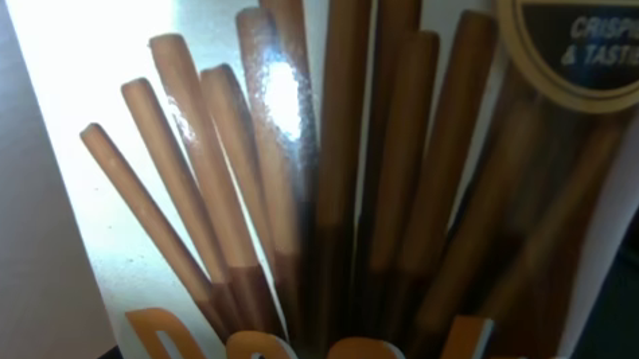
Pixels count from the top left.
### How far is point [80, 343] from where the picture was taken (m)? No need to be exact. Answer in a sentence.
From where the picture was taken, point [80, 343] is about 0.15 m away.

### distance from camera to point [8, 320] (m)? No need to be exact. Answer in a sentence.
Along the camera's viewing axis, point [8, 320] is 0.14 m out.

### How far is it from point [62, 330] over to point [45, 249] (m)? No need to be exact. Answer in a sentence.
Point [45, 249] lies at a distance from point [62, 330] of about 0.03 m.

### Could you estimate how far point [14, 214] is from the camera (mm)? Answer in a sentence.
The range from the camera to point [14, 214] is 133 mm.

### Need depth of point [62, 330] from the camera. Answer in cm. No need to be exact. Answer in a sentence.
The camera is separated from point [62, 330] by 15 cm.

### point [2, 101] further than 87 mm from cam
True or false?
True.

